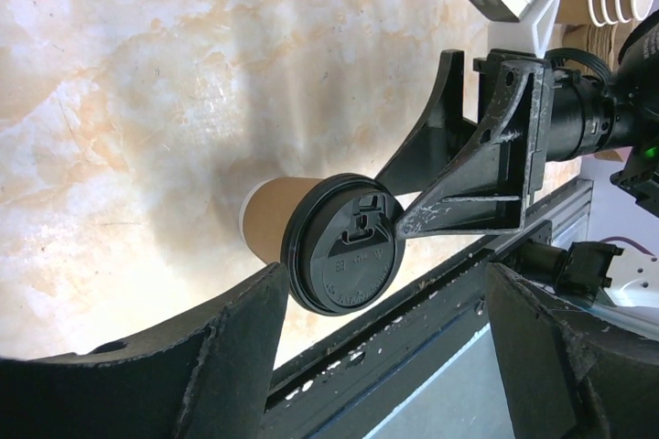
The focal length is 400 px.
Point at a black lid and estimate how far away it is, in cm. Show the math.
Position in the image: (342, 249)
Edges: (318, 313), (368, 177)
Size in pixels = √((368 − 318)² + (313 − 177)²) = 145 px
True size ≈ 8.5 cm
Distance = focal length × true size / size in pixels = 400 × 8.5 / 145 = 23.4 cm
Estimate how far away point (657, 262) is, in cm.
48.0
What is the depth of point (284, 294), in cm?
14.2
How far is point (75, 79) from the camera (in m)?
0.204
